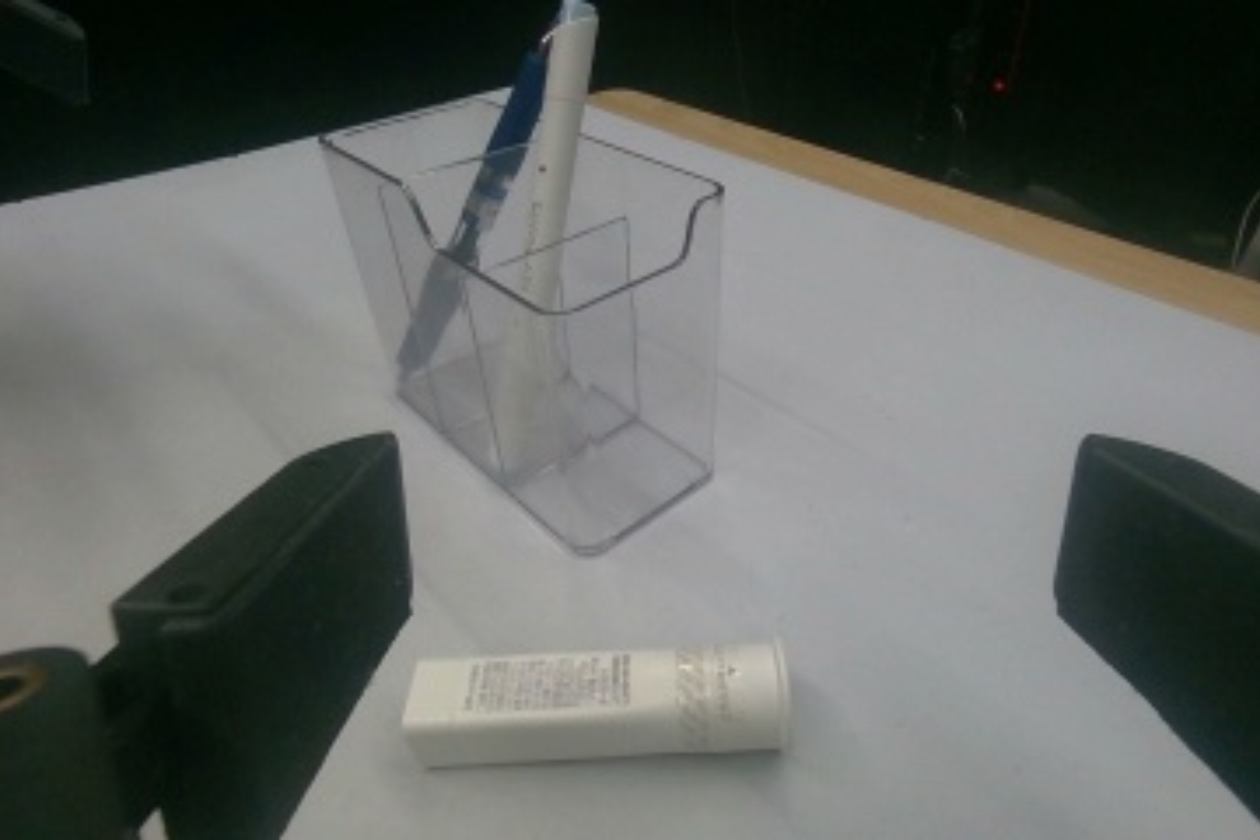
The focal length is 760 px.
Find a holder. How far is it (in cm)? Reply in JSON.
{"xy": [607, 404], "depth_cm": 20.8}
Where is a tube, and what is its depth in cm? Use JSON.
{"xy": [596, 698], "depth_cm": 17.3}
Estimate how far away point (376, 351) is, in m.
0.333
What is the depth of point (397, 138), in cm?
26.3
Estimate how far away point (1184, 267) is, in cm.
41.0
